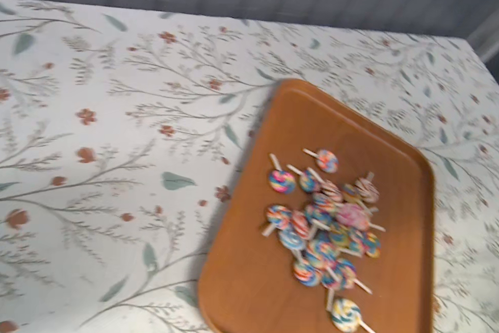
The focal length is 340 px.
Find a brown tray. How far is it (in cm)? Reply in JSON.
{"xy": [260, 308], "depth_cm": 28.7}
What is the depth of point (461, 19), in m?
0.614
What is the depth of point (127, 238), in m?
0.279
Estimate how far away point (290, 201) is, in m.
0.343
